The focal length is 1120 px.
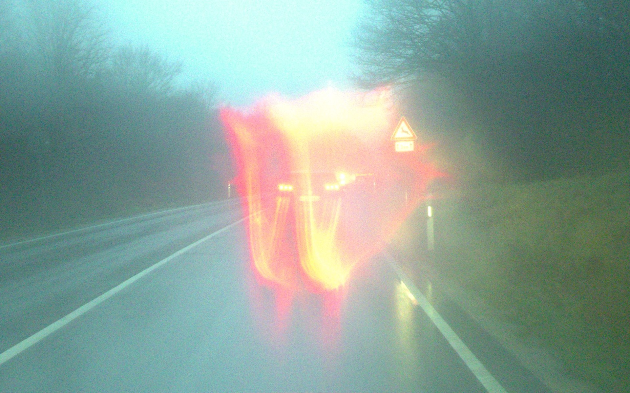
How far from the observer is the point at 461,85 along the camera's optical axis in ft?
115

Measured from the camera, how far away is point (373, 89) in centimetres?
3525

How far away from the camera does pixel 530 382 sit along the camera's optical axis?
8.60 metres

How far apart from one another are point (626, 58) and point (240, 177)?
4170 cm

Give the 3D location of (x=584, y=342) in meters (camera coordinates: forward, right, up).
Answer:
(10.23, 2.47, -1.36)

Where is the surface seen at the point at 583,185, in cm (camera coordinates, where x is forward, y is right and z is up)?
(2491, 600, 15)

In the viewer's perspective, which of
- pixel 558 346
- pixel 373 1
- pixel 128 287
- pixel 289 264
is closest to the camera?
pixel 558 346

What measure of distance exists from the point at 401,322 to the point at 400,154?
528cm

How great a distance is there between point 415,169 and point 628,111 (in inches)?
263

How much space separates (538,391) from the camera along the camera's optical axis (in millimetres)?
7649

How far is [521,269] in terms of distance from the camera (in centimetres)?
1714

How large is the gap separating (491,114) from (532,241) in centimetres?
1678

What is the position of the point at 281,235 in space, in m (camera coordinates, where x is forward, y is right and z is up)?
(26.19, -0.73, -1.00)

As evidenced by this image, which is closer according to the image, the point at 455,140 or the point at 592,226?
the point at 592,226

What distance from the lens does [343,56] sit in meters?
35.2

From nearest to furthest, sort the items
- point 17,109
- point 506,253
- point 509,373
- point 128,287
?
1. point 509,373
2. point 128,287
3. point 506,253
4. point 17,109

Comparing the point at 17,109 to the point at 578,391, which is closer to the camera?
the point at 578,391

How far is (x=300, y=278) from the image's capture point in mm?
26060

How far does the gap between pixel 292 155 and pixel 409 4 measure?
10793mm

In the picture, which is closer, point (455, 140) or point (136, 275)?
point (136, 275)

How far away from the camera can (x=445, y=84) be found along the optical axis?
35.2 metres

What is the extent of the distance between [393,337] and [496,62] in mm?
9149

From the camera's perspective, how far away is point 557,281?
1467 centimetres
